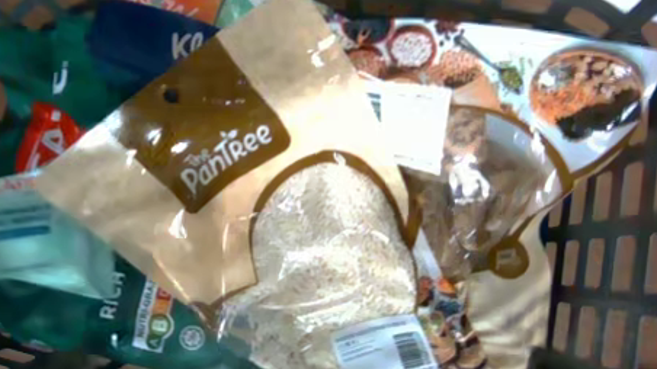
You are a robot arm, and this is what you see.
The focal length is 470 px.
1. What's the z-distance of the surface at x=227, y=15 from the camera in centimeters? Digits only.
23.0
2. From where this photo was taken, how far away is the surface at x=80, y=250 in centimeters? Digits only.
23.6
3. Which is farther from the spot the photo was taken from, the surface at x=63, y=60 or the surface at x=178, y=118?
surface at x=63, y=60
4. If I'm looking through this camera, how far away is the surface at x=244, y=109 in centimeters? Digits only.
22.2
